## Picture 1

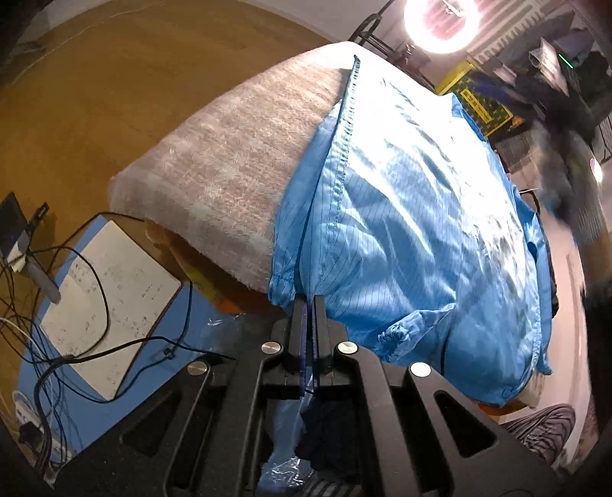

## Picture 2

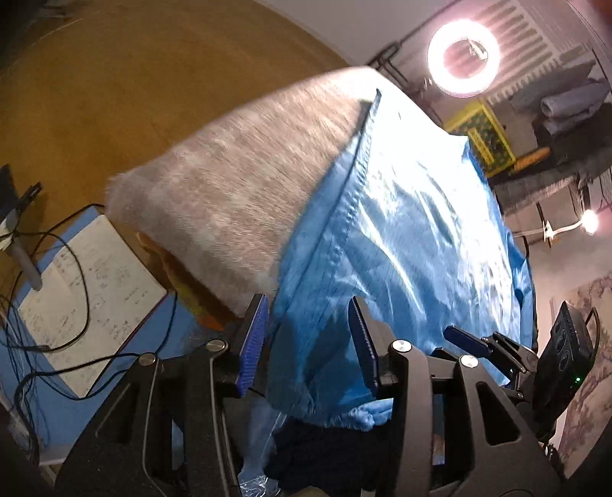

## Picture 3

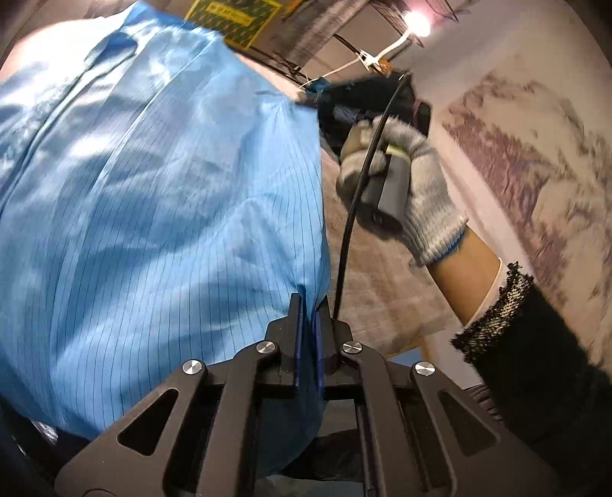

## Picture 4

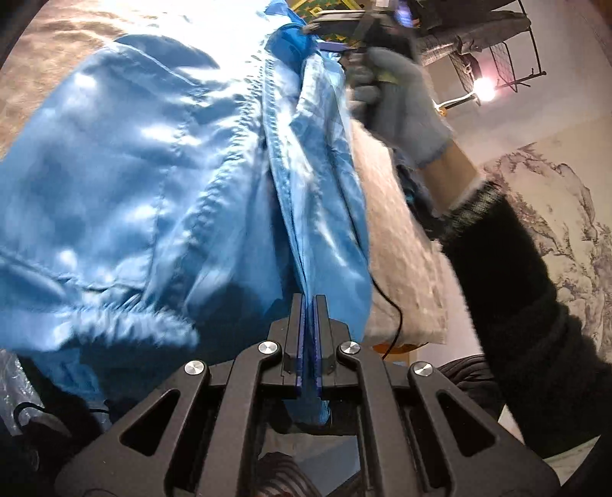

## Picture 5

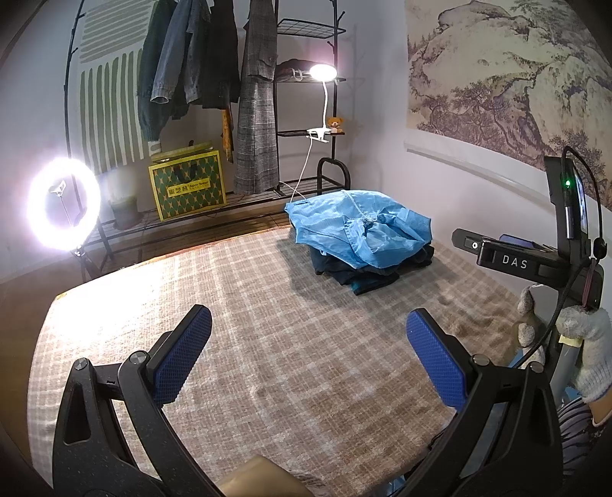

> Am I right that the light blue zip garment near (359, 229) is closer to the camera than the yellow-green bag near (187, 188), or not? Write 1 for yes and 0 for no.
1
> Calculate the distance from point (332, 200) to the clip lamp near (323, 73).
approximately 596 mm
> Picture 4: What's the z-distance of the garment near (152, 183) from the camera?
approximately 120 mm
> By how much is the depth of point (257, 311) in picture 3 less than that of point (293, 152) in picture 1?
75 mm
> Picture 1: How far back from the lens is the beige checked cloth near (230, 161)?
approximately 173 mm
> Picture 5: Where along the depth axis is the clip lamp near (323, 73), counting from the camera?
approximately 794 mm
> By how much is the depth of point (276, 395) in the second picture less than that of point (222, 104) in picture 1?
63 mm
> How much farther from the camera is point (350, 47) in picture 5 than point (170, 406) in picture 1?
1177 mm
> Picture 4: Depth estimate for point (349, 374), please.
approximately 76 mm
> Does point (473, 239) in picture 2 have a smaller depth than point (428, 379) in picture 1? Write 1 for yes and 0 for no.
0
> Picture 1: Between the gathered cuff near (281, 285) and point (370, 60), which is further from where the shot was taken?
point (370, 60)
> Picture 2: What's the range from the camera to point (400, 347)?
approximately 74 mm
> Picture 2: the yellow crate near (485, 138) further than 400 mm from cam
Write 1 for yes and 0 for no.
1
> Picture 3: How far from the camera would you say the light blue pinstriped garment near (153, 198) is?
approximately 145 mm
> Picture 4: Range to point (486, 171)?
approximately 1142 mm
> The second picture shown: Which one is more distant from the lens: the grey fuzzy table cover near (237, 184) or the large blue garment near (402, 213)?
the large blue garment
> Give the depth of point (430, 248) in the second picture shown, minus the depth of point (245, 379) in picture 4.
171 mm
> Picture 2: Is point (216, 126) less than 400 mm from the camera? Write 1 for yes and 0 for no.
1
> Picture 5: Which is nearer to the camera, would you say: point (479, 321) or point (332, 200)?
point (479, 321)
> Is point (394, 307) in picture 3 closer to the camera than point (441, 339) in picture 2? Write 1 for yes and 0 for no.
0
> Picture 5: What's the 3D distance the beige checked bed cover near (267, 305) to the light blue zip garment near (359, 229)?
approximately 268 mm
